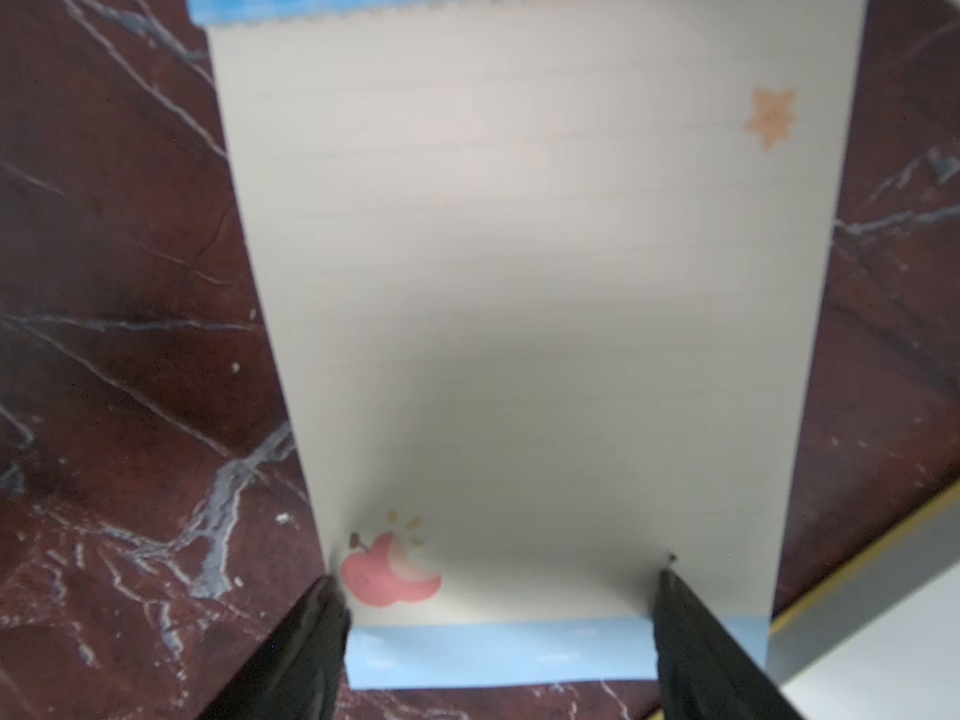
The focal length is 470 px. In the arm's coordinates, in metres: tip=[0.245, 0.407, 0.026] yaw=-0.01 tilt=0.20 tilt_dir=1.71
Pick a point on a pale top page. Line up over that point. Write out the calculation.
Pale top page: at (539, 184)
Where the gripper would land: (496, 588)
Gap right in the picture ≈ 0.006 m
Gap up in the picture ≈ 0.076 m
Picture right, in the arm's axes = (cos(yaw), sin(yaw)) = (cos(-0.01), sin(-0.01)) = (1.000, -0.010)
Picture up, in the arm's axes = (-sin(yaw), cos(yaw)) = (0.010, 1.000)
Move = gap right × picture right + gap up × picture up = 0.006 × (1.000, -0.010) + 0.076 × (0.010, 1.000) = (0.007, 0.076) m
Target = tip + move = (0.245, 0.407) + (0.007, 0.076) = (0.252, 0.483) m
Length of the move = √(0.007² + 0.076²) = 0.076 m
Lined up before the move (within 0.02 m)? 0.076 ≥ 0.02, so no
